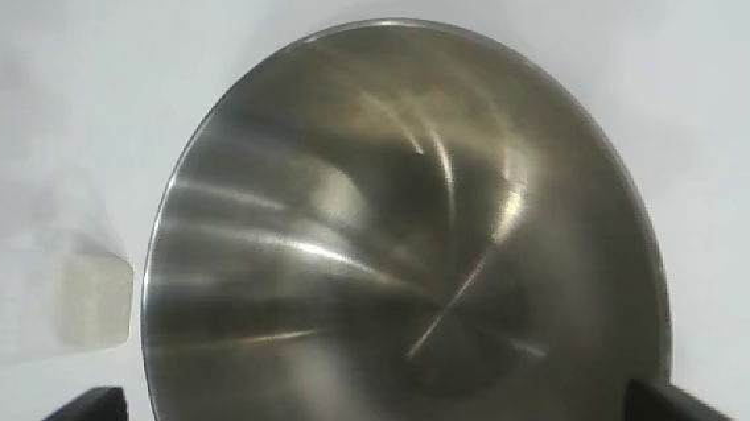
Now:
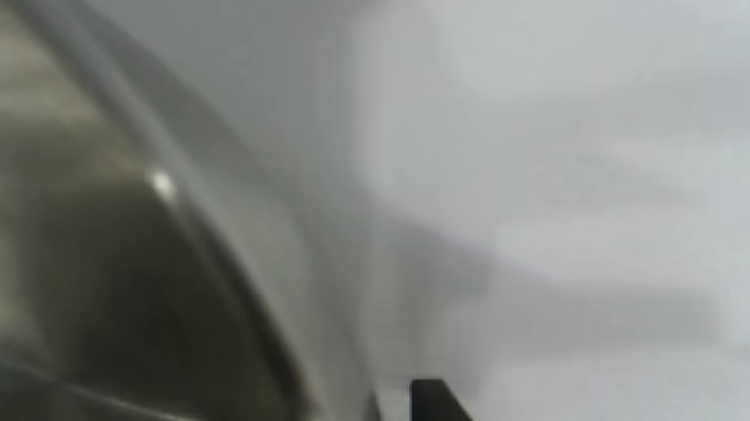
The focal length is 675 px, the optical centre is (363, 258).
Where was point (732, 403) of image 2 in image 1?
[689, 349]
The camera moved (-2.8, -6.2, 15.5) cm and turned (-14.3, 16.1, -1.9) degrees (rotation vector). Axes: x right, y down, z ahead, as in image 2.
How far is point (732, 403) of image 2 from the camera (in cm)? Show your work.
Match in image 1: (689, 349)
Lens distortion: small
Corrected for the turn = (689, 349) rotated by (14.3, -16.1, 1.9) degrees = (477, 185)
Disparity in x = 477 - 732 = -255 px
Pixels from centre = 477 - 363 = 114 px
Depth = (focal length * move right - pixels from centre * move ahead) / disparity = (675 * (-2.8) - 114 * 15.5) / (-255) = (-1890 - 1767) / (-255) = -3657 / (-255) = 14.3 cm
